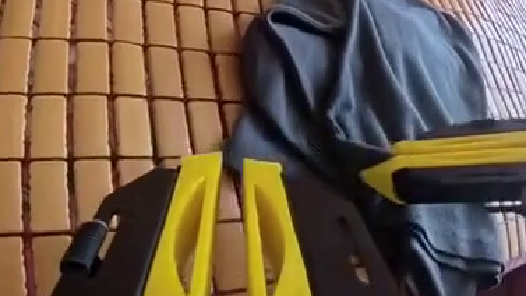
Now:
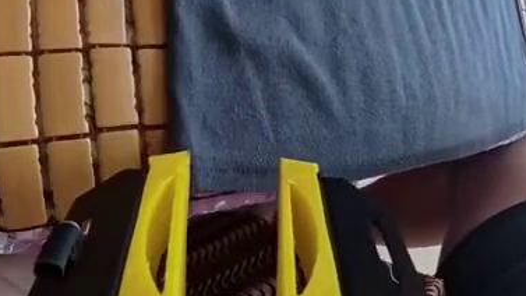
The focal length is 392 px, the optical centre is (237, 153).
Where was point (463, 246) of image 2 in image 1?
out of view
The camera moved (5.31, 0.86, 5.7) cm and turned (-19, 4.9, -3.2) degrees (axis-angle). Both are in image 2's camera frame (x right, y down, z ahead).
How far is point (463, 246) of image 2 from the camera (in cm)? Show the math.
In image 1: out of view, so can't triangulate
Depth by eye ≈ 40.6 cm
